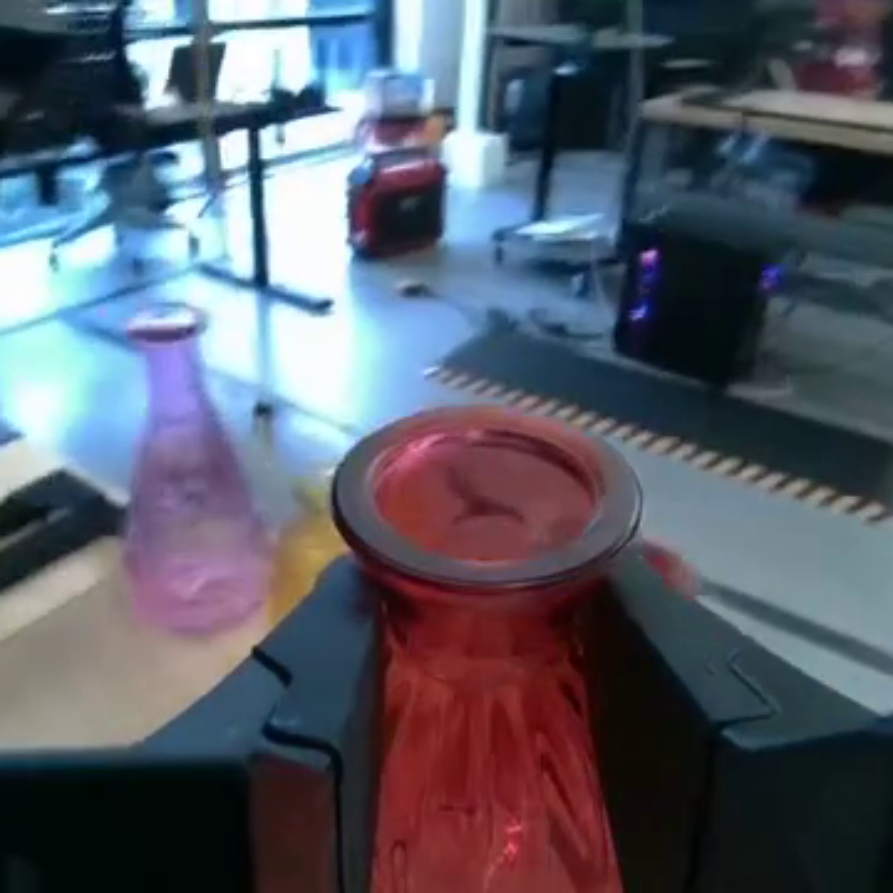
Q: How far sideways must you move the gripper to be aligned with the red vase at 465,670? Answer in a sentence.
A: It's 3 millimeters left.
